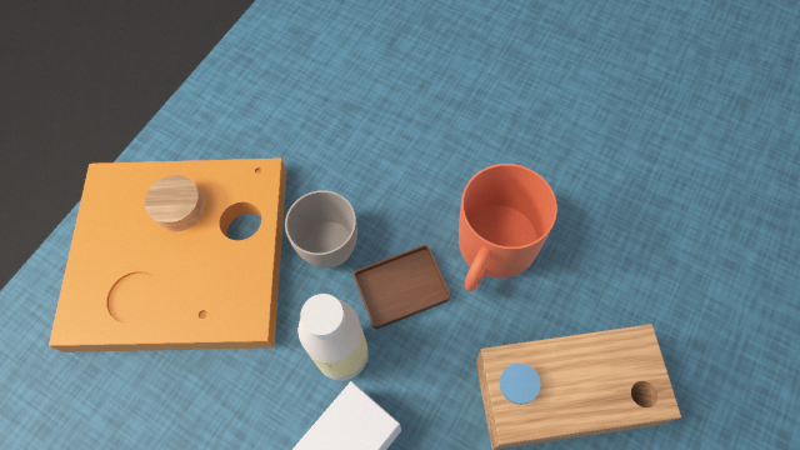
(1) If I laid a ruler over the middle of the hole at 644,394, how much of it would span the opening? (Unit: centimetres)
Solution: 2.0 centimeters
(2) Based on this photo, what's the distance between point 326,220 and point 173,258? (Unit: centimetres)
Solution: 14.4 centimeters
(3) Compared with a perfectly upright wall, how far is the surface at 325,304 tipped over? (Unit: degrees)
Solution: 90°
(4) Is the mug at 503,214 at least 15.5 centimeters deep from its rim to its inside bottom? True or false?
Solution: false
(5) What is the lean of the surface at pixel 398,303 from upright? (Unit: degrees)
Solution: 90°
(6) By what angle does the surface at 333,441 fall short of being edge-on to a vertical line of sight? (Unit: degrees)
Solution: 90°
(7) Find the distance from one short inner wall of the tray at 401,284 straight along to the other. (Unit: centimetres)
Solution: 7.2 centimeters
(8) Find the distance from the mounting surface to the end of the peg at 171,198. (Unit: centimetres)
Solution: 2.0 centimeters
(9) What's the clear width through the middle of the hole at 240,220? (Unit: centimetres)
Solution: 4.0 centimeters
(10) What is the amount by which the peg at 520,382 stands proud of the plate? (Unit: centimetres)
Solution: 0.7 centimeters
